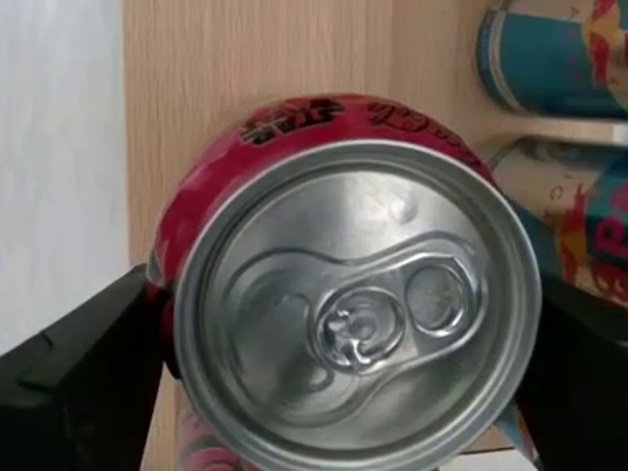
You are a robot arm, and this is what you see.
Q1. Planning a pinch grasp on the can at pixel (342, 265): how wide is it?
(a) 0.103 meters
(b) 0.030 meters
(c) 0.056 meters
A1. c

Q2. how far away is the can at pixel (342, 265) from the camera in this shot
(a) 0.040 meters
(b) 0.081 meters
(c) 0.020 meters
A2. b

